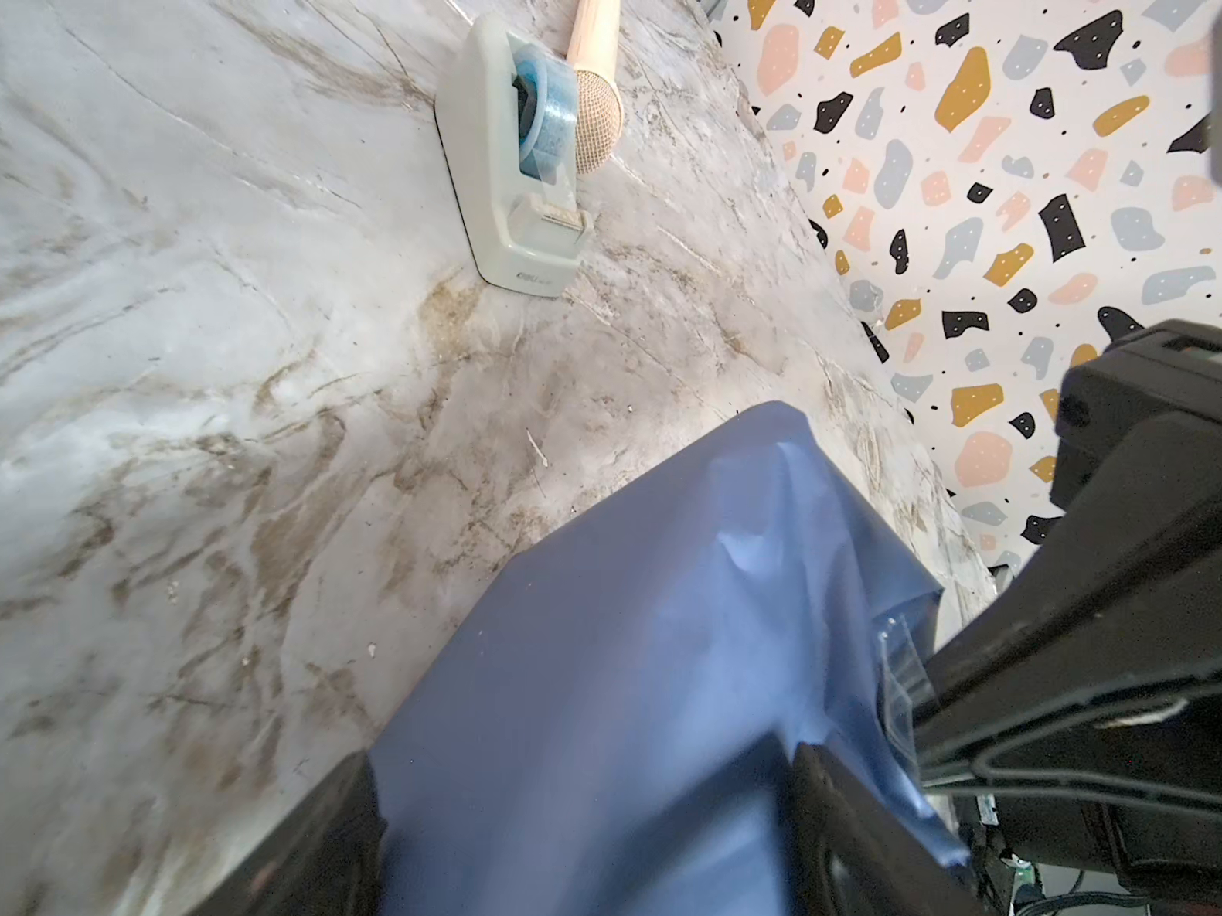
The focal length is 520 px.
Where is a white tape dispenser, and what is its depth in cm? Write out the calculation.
Position in the image: (508, 91)
Opposite edges: (447, 163), (573, 149)
Size in pixels = sqrt((573 - 447)**2 + (163 - 149)**2) = 127 px
True size ~ 6.5 cm
Depth = focal length * true size / size in pixels = 520 * 6.5 / 127 = 26.6 cm
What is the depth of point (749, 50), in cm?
63.2
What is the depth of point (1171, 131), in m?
0.446
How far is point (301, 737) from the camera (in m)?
0.158
